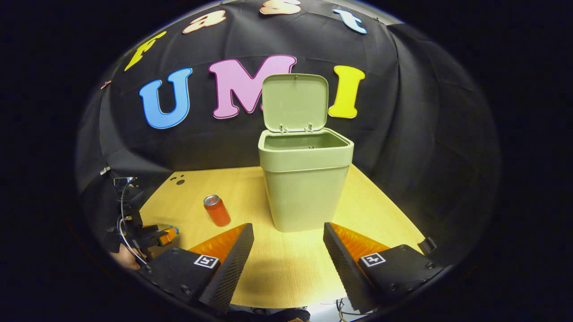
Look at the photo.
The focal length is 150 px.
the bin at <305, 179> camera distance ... 11.7 in
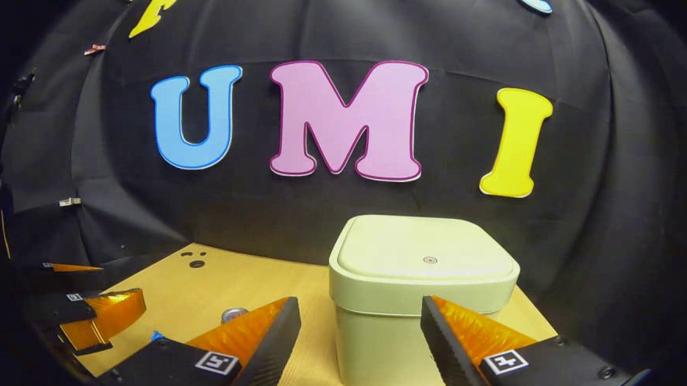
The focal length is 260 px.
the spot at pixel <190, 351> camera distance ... 2.5 in
